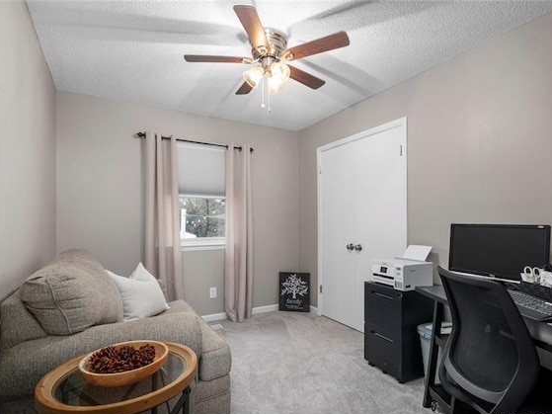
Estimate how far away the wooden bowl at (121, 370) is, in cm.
105.0
